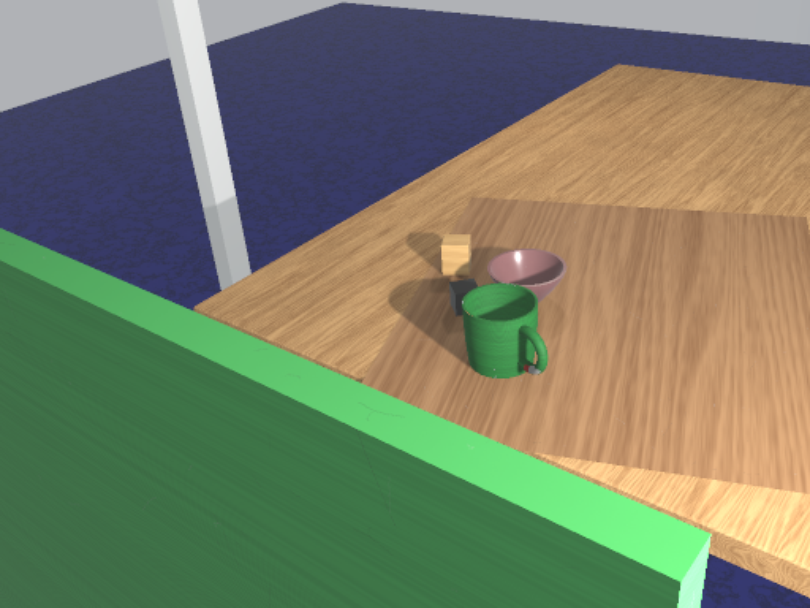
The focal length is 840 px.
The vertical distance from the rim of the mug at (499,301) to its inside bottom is 0.062 m.
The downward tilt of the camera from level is 31°.
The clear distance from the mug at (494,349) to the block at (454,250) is 0.139 m.
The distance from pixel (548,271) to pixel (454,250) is 0.110 m.
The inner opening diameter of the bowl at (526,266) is 0.078 m.
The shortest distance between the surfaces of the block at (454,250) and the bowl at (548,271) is 0.041 m.
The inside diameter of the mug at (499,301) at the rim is 0.067 m.
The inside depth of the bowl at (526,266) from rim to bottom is 0.035 m.
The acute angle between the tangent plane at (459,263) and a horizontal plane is 89°.
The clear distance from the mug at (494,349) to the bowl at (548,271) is 0.044 m.
